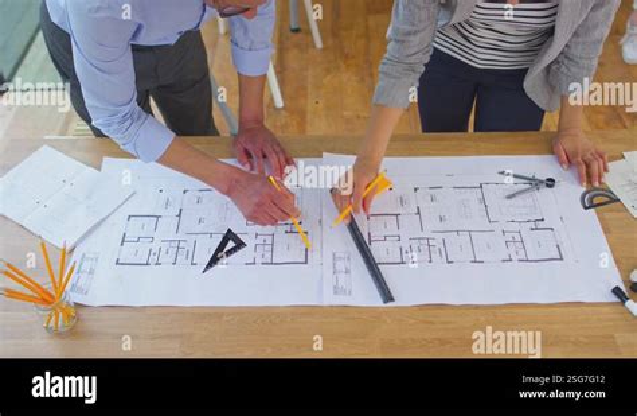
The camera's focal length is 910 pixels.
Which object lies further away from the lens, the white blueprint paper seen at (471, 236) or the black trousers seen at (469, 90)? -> black trousers
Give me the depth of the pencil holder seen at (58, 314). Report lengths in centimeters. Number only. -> 179.3
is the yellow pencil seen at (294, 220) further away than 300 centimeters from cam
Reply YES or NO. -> NO
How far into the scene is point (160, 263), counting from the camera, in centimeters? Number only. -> 189.2
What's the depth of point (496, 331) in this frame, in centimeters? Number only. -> 177.0
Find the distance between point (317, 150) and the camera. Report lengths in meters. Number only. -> 2.113
